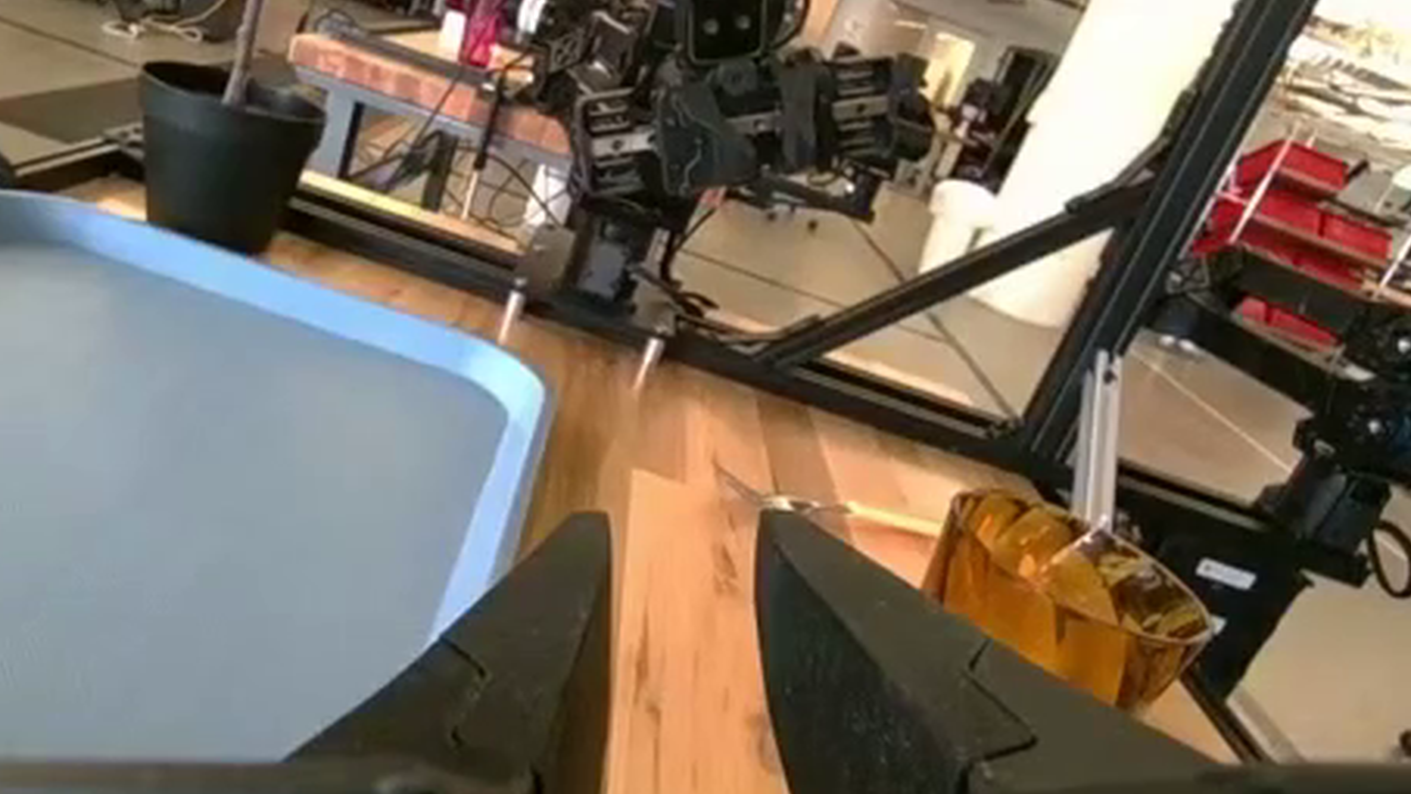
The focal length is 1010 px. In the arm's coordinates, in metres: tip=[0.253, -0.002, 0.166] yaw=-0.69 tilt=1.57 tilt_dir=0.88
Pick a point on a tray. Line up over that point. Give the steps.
Tray: at (66, 490)
Where the gripper would land: below the image
Error right in the image ≈ -0.169 m
Error up in the image ≈ 0.249 m
Image right, in the arm's axes = (cos(yaw), sin(yaw)) = (cos(-0.69), sin(-0.69)) = (0.771, -0.637)
Image up, in the arm's axes = (-sin(yaw), cos(yaw)) = (0.637, 0.771)
Move = error right × image right + error up × image up = -0.169 × (0.771, -0.637) + 0.249 × (0.637, 0.771) = (0.028, 0.300) m
Target = tip + move = (0.253, -0.002) + (0.028, 0.300) = (0.281, 0.298) m
Distance to move = √(0.028² + 0.300²) = 0.301 m
Already lined up (within 0.02 m)? 0.301 ≥ 0.02, so no
